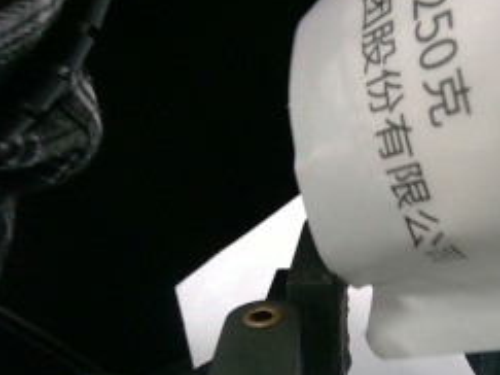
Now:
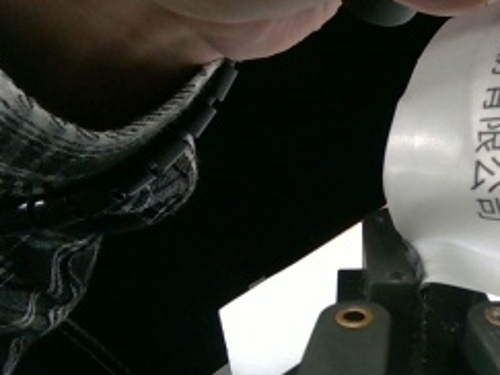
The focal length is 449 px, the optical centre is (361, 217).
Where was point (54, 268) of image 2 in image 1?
out of view
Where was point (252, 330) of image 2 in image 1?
[205, 300]
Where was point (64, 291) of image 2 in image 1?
out of view
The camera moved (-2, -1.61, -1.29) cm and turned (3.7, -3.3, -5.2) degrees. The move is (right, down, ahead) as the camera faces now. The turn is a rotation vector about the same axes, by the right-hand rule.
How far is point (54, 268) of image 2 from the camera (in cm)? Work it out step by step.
Same point in image 1: out of view, so can't triangulate
Depth ≈ 21.3 cm
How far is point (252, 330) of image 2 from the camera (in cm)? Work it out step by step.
Same point in image 1: (205, 300)
Lens distortion: small
With the camera's turn undone = (205, 300) rotated by (-3.7, 3.3, 5.2) degrees = (224, 315)
Parallax in x = 224 - 252 = -28 px
Pixels from centre = 224 - 361 = -137 px
Depth = (focal length * move right - pixels from centre * move ahead) / parallax = (449 * (-2) - (-137) * (-1.29)) / (-28) = (-898 - 176.73) / (-28) = -1074.73 / (-28) = 38.4 cm
